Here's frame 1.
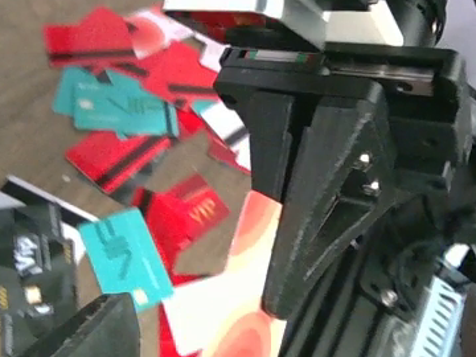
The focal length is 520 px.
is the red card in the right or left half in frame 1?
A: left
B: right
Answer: A
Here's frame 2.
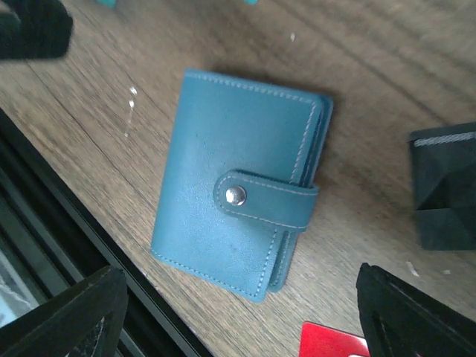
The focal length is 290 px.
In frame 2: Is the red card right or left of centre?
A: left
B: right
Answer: B
